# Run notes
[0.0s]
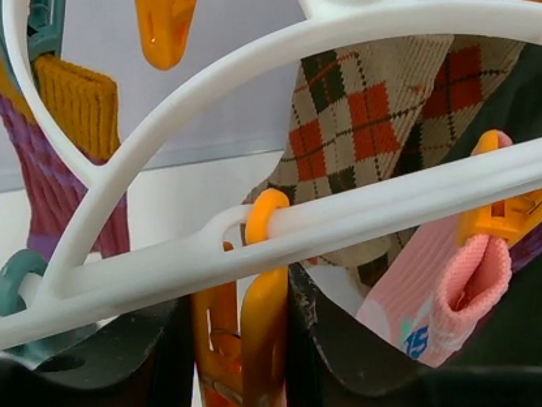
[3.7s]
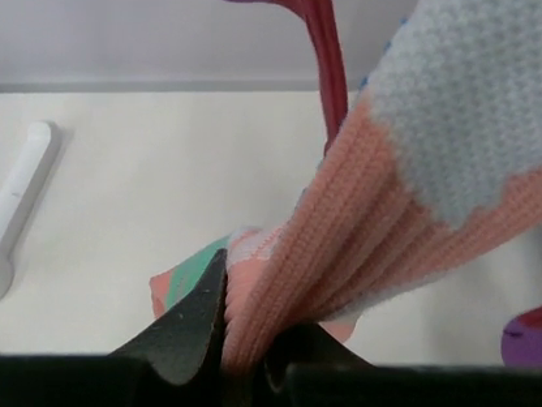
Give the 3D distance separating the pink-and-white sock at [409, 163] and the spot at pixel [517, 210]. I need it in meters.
0.023 metres
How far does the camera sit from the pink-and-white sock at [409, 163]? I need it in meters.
0.068 metres
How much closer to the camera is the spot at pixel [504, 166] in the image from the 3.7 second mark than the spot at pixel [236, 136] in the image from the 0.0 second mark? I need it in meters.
0.613 metres
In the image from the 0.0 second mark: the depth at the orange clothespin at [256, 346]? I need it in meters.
0.110 metres
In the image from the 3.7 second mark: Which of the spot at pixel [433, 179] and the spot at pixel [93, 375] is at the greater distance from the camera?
the spot at pixel [433, 179]
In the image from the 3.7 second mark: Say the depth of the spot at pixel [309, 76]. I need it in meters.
0.600 metres
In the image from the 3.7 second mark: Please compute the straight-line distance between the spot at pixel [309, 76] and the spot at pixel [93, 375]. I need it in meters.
0.591 metres
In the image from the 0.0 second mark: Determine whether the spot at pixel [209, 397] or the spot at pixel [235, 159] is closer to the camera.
the spot at pixel [209, 397]
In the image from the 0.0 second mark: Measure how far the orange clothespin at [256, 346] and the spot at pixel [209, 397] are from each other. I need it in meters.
0.025 metres
